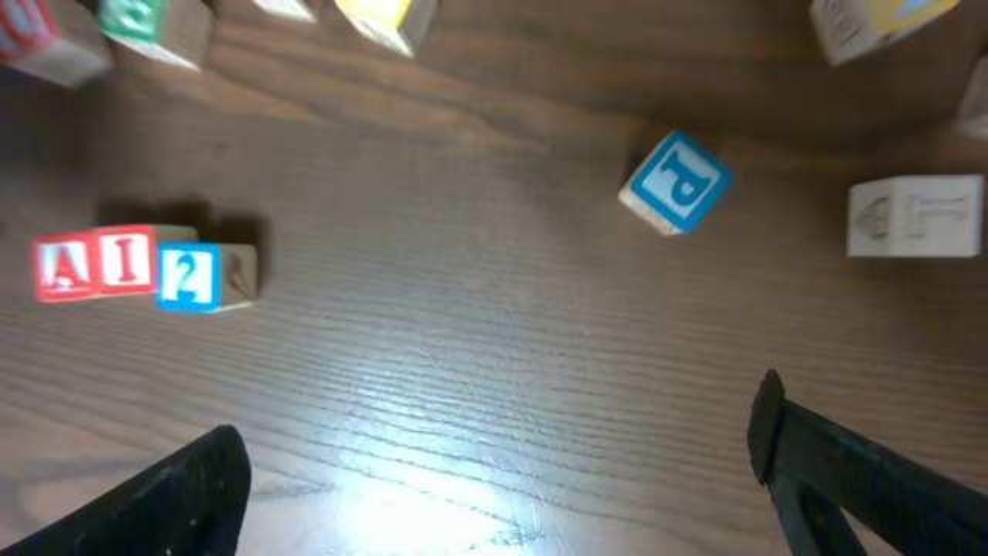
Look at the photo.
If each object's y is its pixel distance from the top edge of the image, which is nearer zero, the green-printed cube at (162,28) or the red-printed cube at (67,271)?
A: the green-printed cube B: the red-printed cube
A
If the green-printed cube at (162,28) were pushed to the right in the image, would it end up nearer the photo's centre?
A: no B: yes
B
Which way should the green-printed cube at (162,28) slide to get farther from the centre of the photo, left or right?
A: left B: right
A
